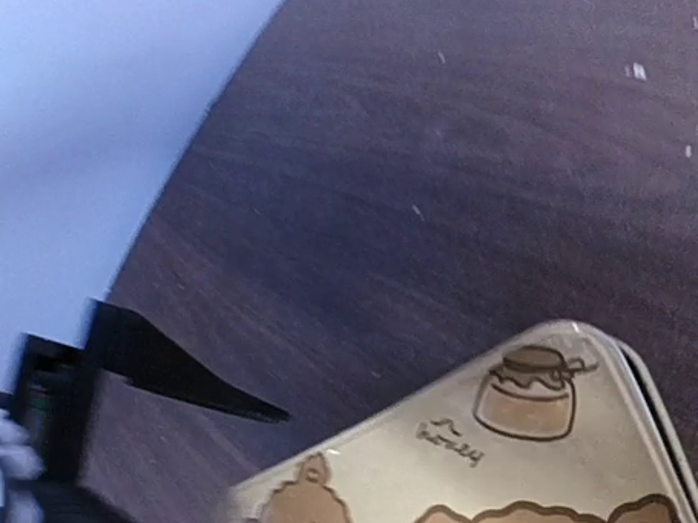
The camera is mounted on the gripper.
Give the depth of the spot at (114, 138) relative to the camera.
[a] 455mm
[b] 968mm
[a] 455mm
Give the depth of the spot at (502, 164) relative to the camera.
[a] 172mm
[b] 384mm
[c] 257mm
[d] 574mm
[c] 257mm
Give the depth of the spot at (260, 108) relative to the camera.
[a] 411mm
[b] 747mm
[a] 411mm
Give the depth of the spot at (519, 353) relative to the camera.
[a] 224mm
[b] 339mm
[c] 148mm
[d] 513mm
[c] 148mm
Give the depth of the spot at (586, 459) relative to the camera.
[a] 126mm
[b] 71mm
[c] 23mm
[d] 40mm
[a] 126mm
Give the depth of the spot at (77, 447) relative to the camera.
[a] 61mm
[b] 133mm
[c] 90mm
[b] 133mm
